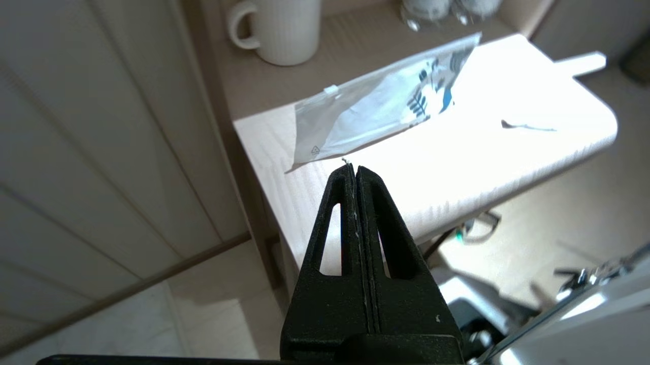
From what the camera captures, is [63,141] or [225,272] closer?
[63,141]

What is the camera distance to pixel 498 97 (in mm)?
399

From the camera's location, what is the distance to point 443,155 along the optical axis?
36.0 cm

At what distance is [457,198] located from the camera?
1.116 ft

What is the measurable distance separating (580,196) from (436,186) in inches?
48.46

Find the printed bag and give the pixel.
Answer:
(382, 103)

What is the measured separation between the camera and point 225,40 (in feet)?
1.400

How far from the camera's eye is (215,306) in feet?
3.389

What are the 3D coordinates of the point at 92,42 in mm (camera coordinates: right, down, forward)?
(-273, -170, 380)

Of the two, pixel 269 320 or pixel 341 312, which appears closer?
pixel 341 312

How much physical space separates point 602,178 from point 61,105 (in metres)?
1.640

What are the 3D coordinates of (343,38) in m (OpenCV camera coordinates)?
(0.024, -0.202, 0.444)

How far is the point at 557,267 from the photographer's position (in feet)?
3.688

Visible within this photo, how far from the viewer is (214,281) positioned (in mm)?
1060

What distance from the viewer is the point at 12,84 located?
1.224ft

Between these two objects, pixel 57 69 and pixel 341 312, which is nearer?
pixel 341 312

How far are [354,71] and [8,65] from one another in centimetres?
38.8

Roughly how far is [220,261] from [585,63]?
1.038 meters
